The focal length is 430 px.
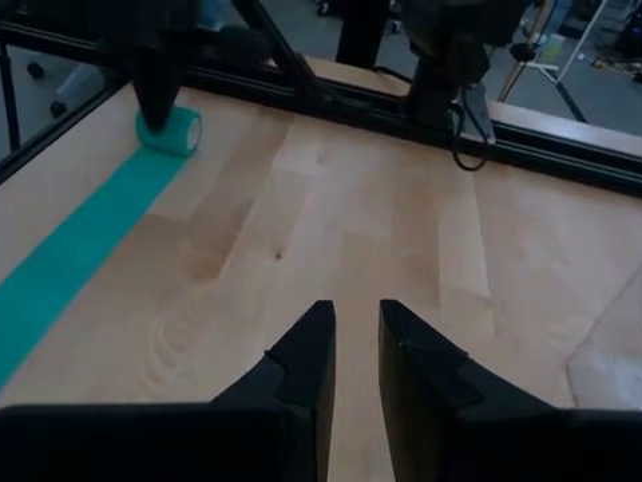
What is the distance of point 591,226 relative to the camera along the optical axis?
18.53 inches

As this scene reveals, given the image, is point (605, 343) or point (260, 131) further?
point (260, 131)

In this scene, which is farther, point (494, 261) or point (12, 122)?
point (12, 122)

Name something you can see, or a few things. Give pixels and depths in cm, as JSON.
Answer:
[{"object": "small roll", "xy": [173, 133], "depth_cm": 41.3}]

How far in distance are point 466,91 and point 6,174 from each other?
0.51 m

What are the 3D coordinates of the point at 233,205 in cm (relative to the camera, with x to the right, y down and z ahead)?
(-7.9, -3.2, 38.9)

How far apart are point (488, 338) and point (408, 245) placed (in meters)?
0.10

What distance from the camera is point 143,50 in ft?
1.17

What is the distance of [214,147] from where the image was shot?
0.45 m

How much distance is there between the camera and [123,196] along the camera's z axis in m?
0.37

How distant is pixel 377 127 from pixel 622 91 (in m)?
3.99

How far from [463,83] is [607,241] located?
0.23m

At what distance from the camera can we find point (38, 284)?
0.960ft

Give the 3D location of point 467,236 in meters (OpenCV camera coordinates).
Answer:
(0.139, -0.004, 0.419)

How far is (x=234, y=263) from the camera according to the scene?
340 mm

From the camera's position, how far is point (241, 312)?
30.8 cm

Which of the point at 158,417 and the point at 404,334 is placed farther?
the point at 404,334

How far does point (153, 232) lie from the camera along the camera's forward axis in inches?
13.69
